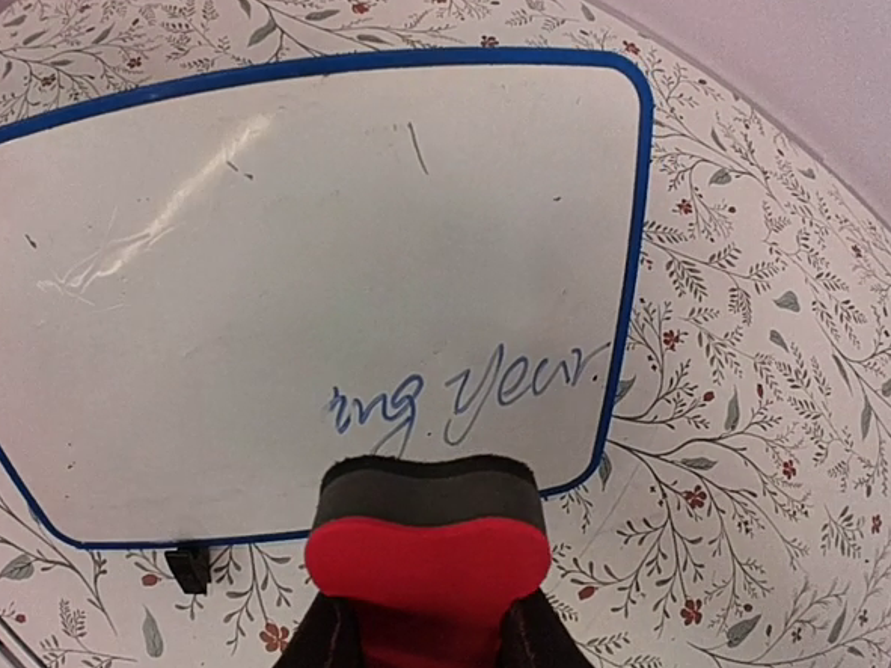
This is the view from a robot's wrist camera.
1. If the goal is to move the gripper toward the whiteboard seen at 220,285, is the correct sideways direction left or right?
left
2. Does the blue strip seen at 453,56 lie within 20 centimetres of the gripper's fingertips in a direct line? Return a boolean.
true
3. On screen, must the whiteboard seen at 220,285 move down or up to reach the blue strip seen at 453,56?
up
